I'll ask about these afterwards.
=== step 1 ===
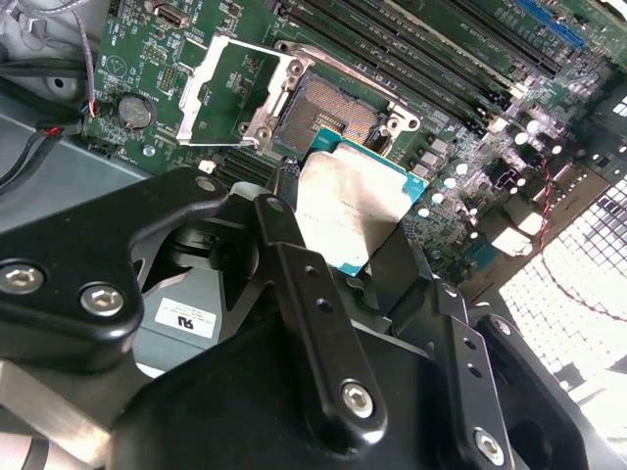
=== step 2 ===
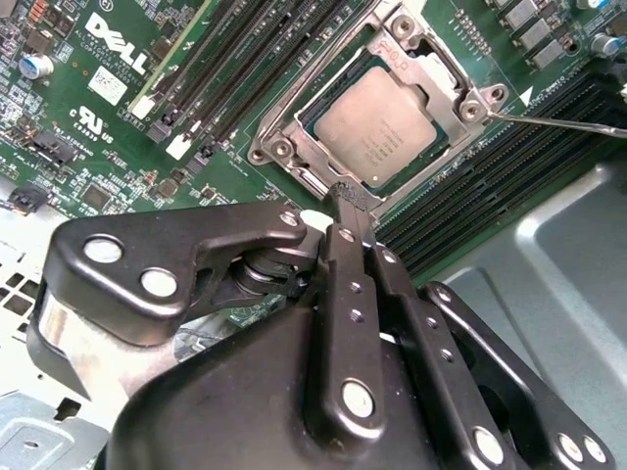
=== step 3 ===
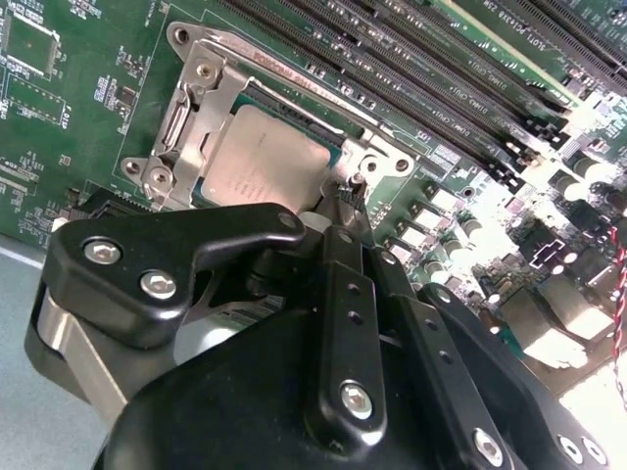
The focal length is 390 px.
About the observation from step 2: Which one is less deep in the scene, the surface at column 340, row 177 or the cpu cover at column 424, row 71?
cpu cover at column 424, row 71

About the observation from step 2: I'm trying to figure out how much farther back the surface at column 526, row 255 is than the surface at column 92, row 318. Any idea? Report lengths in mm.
117

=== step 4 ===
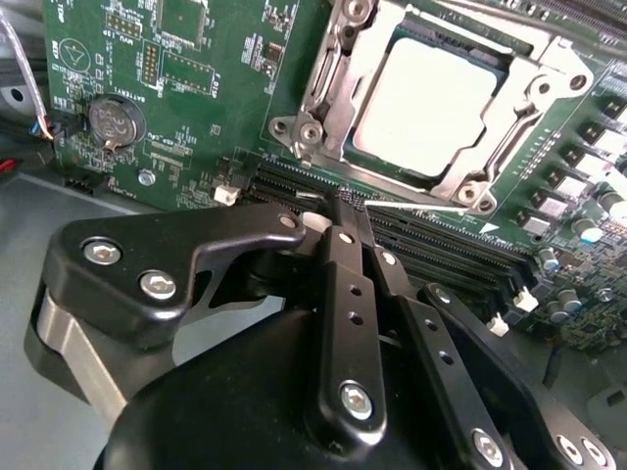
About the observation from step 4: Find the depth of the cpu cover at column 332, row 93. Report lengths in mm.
142

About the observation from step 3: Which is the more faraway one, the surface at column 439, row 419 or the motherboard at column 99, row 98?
motherboard at column 99, row 98

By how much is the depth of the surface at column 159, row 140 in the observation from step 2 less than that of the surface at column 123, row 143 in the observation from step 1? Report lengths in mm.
104

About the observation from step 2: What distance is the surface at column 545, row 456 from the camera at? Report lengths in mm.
79

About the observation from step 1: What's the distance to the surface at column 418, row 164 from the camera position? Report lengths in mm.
261

